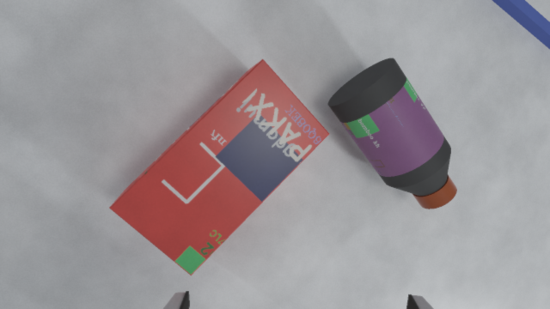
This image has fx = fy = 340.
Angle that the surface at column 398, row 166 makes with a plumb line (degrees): 41 degrees
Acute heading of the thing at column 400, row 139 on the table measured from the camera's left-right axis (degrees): 51 degrees
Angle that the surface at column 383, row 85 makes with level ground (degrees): 1 degree
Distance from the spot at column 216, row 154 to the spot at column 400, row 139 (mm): 120 mm
